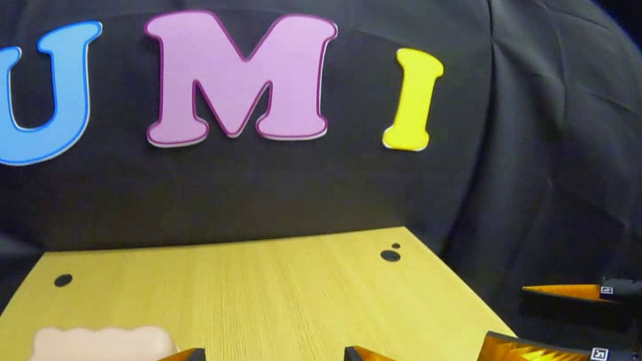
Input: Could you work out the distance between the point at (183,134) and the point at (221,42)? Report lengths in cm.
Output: around 19.8 centimetres
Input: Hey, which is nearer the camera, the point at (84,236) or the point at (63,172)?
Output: the point at (63,172)
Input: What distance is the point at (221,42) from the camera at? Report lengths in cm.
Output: around 40.4 centimetres
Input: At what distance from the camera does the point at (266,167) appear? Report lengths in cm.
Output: around 56.1 centimetres
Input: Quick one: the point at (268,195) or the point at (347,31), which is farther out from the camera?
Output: the point at (268,195)
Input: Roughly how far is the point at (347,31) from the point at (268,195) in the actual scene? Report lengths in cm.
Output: around 41.6 centimetres
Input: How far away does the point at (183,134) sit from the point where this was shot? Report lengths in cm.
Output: around 46.5 centimetres
